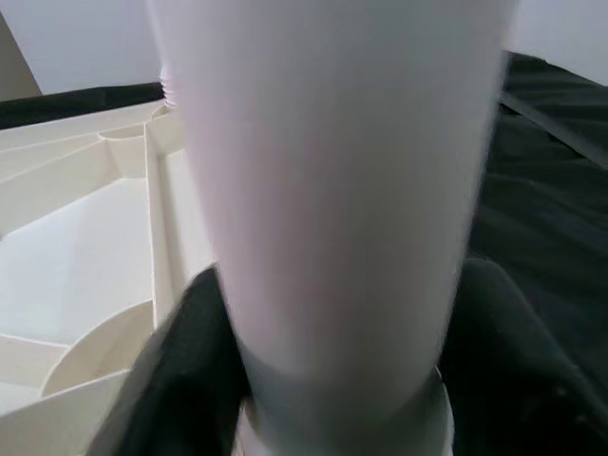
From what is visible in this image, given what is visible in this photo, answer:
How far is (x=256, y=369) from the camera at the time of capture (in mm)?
60

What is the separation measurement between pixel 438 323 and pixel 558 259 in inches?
7.50

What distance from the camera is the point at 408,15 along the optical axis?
0.040m

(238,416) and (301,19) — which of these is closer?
(301,19)

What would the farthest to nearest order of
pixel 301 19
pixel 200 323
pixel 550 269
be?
pixel 550 269, pixel 200 323, pixel 301 19

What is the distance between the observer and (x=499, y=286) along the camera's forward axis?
6.4 centimetres

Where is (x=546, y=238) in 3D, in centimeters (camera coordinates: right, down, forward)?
(14.0, 1.0, 22.2)

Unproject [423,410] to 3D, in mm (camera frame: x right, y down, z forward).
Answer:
(19, 31, 62)

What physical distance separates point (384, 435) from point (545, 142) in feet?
1.133

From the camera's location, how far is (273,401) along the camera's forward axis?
61 mm

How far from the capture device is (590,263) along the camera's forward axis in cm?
20.0

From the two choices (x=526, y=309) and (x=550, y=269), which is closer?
(x=526, y=309)

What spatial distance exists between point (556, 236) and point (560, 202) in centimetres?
4.1

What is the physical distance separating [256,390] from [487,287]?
0.042 metres

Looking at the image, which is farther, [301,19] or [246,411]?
[246,411]

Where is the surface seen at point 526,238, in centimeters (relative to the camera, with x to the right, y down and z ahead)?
(13.0, 1.0, 22.3)

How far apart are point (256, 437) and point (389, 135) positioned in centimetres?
5.6

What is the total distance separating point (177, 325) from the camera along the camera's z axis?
6.1cm

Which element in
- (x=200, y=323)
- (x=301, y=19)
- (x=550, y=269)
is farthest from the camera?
(x=550, y=269)

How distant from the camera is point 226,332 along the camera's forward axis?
0.061 metres

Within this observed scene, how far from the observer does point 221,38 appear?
1.66 inches

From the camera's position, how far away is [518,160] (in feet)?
1.010

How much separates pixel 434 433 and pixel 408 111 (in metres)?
0.054
